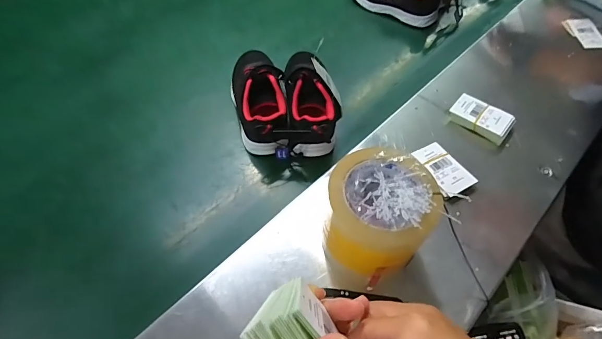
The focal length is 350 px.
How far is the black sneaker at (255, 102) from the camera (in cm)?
53.0
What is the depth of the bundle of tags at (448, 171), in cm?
48.2
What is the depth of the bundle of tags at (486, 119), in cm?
52.9
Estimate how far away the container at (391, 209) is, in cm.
37.3
